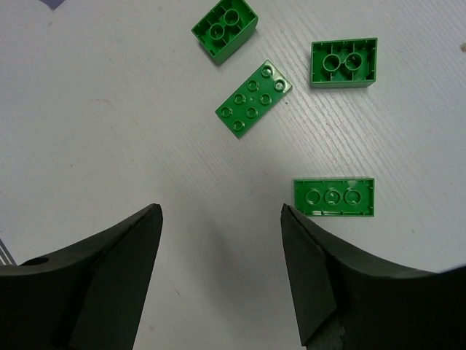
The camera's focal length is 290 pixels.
(1) Is a left pan the correct fix for the green lego at (x=342, y=63) being off-centre?
A) no
B) yes
Solution: A)
(2) From the camera's view, which side of the gripper is the green lego at (x=342, y=63) not on, right or left?
A) right
B) left
Solution: B)
